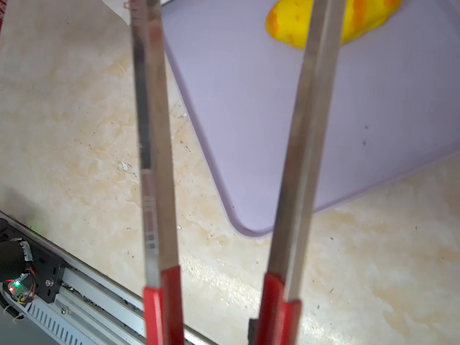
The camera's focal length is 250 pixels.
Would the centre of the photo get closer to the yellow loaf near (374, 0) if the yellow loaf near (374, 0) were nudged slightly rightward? no
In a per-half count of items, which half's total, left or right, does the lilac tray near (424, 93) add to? right
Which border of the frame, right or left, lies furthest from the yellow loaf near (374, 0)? left
